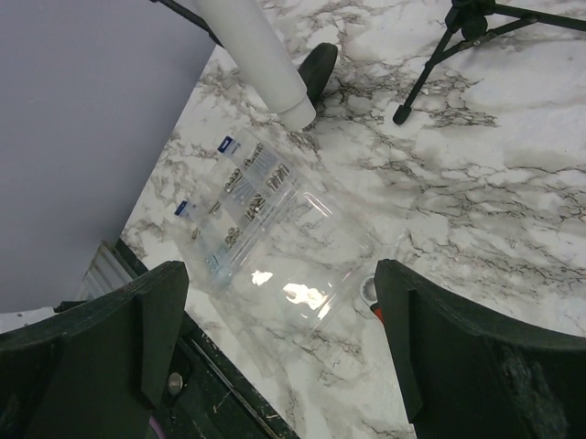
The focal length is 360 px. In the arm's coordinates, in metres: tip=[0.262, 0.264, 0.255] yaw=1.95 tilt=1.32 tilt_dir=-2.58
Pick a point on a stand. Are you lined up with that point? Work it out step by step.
Stand: pixel (464, 17)
Going straight down, the gripper lands at: (437, 322)
Error right in the picture ≈ 0.085 m
Error up in the picture ≈ 0.260 m
Picture right, in the arm's axes = (cos(yaw), sin(yaw)) = (cos(1.95), sin(1.95)) = (-0.370, 0.929)
Picture up, in the arm's axes = (-sin(yaw), cos(yaw)) = (-0.929, -0.370)
Move = error right * picture right + error up * picture up = 0.085 * (-0.370, 0.929) + 0.260 * (-0.929, -0.370) = (-0.273, -0.017) m
New position = tip + move = (0.262, 0.264) + (-0.273, -0.017) = (-0.011, 0.247) m
Distance to move = sqrt((-0.273)^2 + (-0.017)^2) = 0.274 m
Lined up (within 0.02 m)? 0.274 >= 0.02, so no
